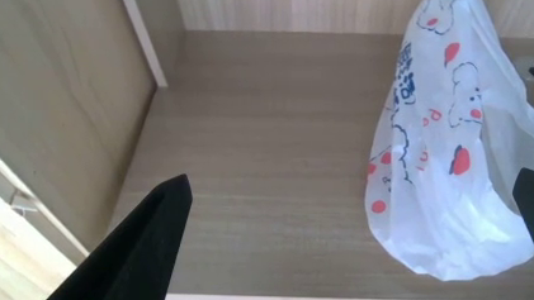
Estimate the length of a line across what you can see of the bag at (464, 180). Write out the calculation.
Physical span ≈ 27.3 cm
Opposite edges: (397, 62), (513, 266)
Span in the image = √((513 − 397)² + (266 − 62)²) = 235 px
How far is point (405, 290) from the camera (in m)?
0.460
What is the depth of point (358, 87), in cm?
64.4
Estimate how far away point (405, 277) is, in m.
0.469
